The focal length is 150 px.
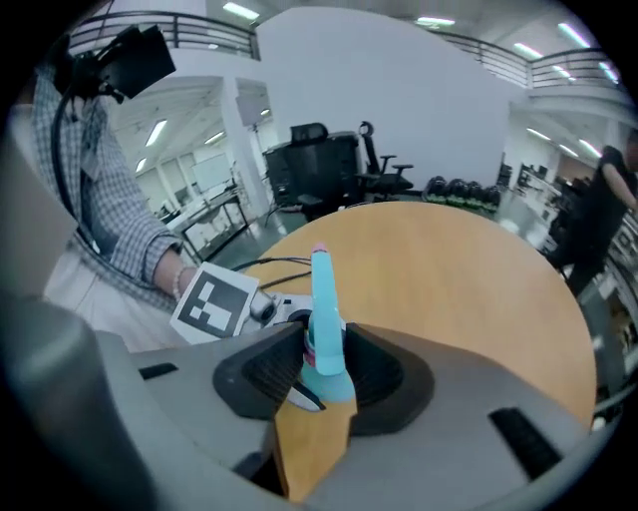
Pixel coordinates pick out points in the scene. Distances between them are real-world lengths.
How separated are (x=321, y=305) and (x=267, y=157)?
255.9cm

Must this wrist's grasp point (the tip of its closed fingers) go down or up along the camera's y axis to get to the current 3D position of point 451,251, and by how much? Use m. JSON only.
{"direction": "up", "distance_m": 0.053}

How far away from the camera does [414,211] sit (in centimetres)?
52.3

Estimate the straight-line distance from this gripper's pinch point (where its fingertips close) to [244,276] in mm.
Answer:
88

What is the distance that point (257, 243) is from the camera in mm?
2027

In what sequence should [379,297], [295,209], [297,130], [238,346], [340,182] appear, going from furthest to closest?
[295,209] → [340,182] → [297,130] → [379,297] → [238,346]

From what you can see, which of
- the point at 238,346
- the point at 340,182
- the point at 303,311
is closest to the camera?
the point at 238,346

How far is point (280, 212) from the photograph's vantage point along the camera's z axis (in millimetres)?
2582

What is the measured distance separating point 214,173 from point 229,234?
2663 millimetres

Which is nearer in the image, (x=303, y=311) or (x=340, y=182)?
(x=303, y=311)

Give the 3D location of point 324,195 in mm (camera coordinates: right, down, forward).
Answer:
(22, -614, 1591)

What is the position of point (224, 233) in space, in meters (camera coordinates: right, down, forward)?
(-1.676, -0.310, 2.313)

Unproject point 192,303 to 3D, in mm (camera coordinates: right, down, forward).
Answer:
(-115, 47, 105)

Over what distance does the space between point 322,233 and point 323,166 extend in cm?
122.4

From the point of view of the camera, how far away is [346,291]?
1.026 feet

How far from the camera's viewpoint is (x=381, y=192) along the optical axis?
1801mm

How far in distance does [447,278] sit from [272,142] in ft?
11.408

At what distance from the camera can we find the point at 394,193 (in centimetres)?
174.7

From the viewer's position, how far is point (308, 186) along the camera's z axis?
1468mm

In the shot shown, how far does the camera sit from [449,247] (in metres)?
0.356

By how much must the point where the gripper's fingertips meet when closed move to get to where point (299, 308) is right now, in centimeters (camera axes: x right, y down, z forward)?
(-2.3, 2.3, 8.2)

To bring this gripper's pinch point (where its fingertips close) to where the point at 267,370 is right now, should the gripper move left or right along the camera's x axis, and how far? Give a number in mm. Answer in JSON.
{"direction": "left", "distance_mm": 24}

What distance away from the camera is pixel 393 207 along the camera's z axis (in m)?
0.570

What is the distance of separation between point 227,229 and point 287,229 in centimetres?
118.6

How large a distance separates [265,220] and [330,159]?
1.591m

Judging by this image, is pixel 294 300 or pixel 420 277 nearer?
pixel 294 300

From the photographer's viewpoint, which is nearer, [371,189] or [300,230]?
[300,230]
